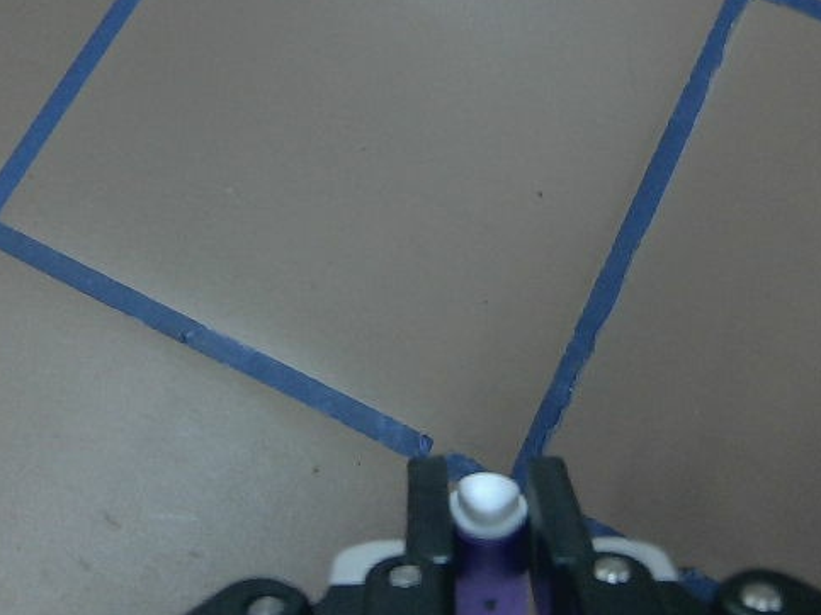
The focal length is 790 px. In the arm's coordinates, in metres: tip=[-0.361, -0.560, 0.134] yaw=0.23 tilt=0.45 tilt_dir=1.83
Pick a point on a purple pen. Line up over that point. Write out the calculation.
Purple pen: pixel (485, 502)
Going straight down, the gripper lands at: (485, 506)
Error right in the picture: about -0.002 m
Error up in the picture: about 0.001 m
Picture right, in the arm's axes = (cos(yaw), sin(yaw)) = (cos(0.23), sin(0.23)) = (0.974, 0.228)
Picture up, in the arm's axes = (-sin(yaw), cos(yaw)) = (-0.228, 0.974)
Move = error right * picture right + error up * picture up = -0.002 * (0.974, 0.228) + 0.001 * (-0.228, 0.974) = (-0.002, 0.001) m
New position = tip + move = (-0.361, -0.560) + (-0.002, 0.001) = (-0.363, -0.559) m
Distance to move = sqrt((-0.002)^2 + 0.001^2) = 0.002 m
Lined up already (within 0.02 m)? 0.002 < 0.02, so yes
